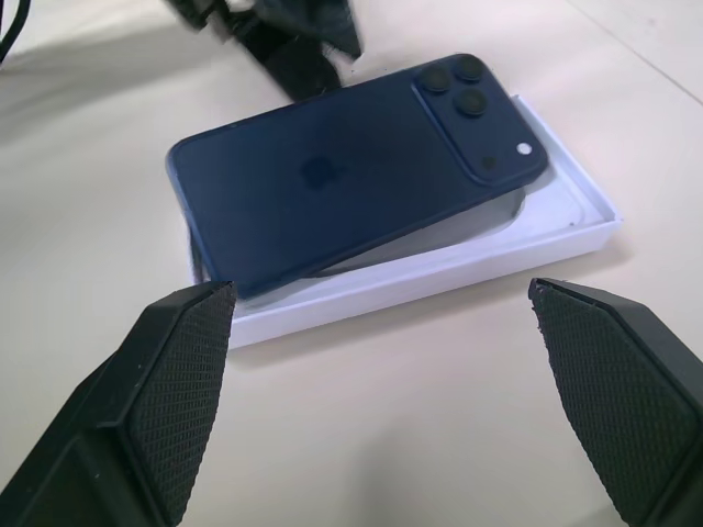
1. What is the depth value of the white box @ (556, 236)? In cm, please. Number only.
17.8
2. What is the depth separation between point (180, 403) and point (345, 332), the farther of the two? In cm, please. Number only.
10.4
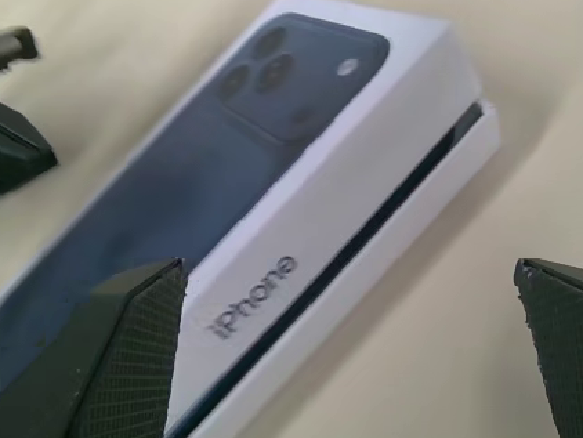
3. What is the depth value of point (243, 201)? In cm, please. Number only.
14.9
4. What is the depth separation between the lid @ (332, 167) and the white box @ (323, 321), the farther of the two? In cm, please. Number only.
2.2
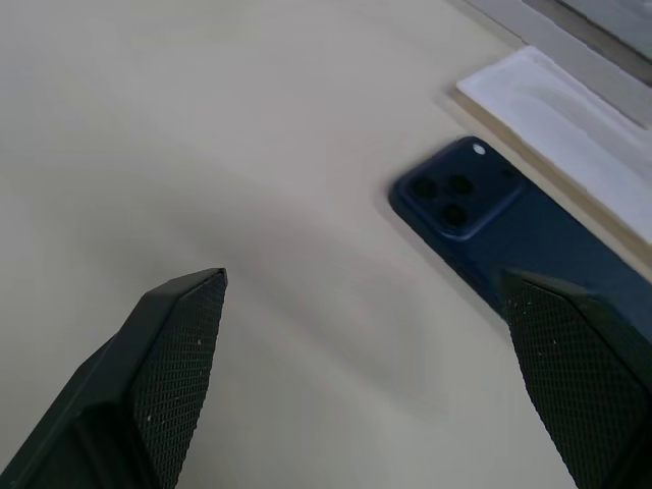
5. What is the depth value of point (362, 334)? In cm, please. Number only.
15.9
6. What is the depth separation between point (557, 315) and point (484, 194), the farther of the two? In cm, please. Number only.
12.7
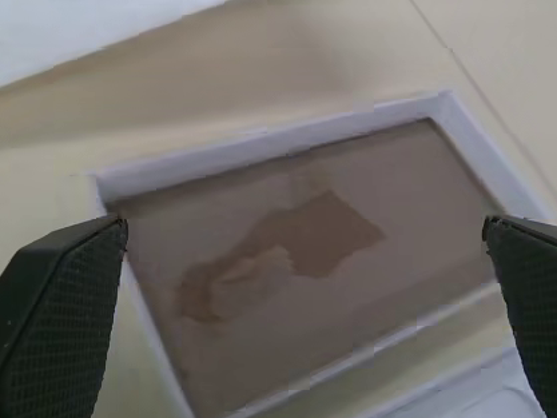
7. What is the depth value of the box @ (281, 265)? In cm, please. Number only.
20.4
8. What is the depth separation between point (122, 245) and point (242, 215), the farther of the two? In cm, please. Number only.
11.2
